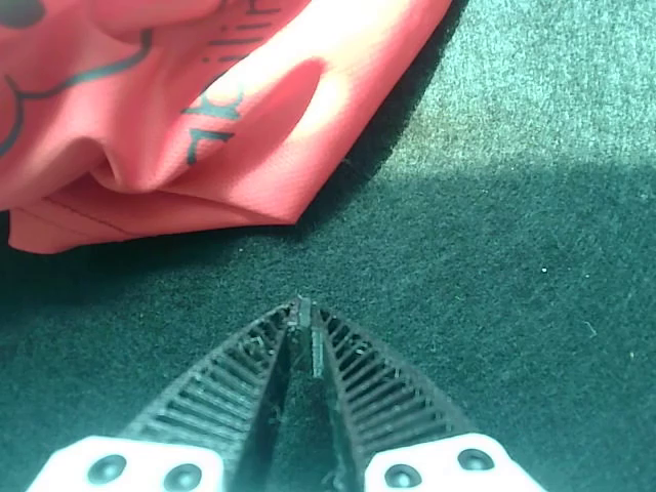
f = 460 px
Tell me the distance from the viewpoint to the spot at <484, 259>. From where the picture was taken, the spot at <484, 259> is about 0.142 m away.
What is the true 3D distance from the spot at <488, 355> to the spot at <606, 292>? The distance from the spot at <488, 355> to the spot at <606, 292> is 0.039 m.
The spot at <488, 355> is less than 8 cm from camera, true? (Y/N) N
